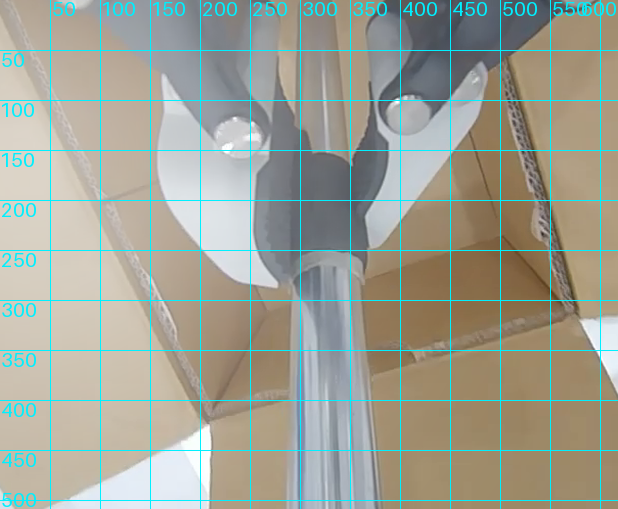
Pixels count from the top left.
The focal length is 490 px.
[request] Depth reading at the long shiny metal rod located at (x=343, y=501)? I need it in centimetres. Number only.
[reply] 7.9
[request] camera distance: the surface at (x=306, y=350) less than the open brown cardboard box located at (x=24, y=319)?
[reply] Yes.
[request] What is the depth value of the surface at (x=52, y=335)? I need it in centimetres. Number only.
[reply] 27.5
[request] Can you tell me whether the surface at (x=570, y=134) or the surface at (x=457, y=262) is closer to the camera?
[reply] surface at (x=570, y=134)
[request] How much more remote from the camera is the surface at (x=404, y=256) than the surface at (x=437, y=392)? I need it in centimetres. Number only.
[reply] 15.8
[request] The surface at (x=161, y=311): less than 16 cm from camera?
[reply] No.
